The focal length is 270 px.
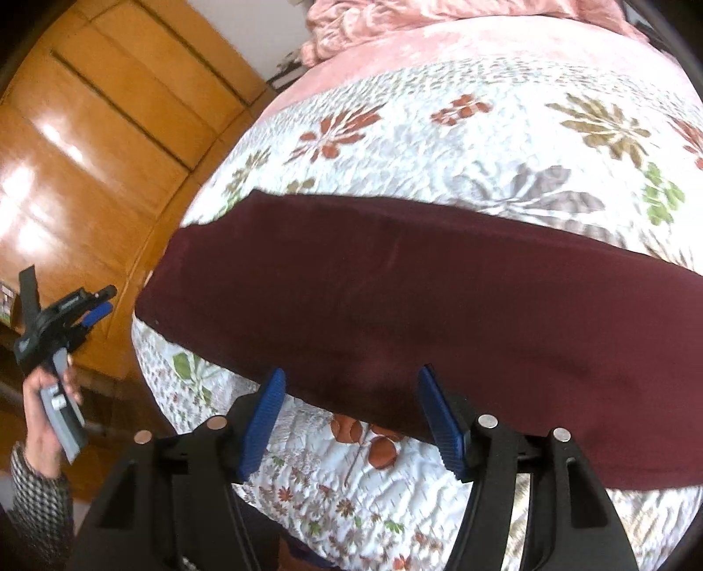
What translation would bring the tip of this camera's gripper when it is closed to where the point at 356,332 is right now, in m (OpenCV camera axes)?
(0.003, -0.013, 0.059)

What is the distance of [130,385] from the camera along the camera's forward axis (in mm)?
1242

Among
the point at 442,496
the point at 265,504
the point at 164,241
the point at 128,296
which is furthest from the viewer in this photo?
the point at 164,241

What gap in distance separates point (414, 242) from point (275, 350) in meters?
0.142

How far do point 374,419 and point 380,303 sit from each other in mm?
79

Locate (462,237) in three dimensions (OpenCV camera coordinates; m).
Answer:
(0.080, -0.044, 0.177)

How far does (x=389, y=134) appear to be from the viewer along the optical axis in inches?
11.26

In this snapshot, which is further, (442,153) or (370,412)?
(442,153)

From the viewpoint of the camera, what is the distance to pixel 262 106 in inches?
67.45

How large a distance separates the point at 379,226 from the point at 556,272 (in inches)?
5.59

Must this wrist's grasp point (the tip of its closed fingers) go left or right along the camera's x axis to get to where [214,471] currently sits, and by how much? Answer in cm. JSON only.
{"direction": "left", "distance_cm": 3.7}

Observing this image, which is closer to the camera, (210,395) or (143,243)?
(210,395)

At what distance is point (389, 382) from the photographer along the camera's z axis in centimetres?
16.3

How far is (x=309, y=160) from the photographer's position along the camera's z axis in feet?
1.134

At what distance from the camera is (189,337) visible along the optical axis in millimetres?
294

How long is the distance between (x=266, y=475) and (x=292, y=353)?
10.4 cm

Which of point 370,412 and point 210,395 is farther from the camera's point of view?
point 210,395

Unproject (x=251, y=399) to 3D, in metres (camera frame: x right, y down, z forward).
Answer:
(-0.037, 0.037, 0.090)

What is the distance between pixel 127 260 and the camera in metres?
1.150

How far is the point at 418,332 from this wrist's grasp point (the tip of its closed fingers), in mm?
58

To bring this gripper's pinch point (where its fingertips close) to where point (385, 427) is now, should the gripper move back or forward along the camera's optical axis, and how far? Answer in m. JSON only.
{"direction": "forward", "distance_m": 0.024}

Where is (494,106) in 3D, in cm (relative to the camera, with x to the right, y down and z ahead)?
(16.7, -22.5, 22.1)

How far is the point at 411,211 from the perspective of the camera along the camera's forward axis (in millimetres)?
208

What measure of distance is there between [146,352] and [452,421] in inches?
19.92

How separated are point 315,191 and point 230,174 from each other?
0.362m

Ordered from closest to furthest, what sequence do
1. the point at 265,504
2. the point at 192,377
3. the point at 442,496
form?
1. the point at 442,496
2. the point at 265,504
3. the point at 192,377

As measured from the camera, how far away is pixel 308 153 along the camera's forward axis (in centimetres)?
35.9
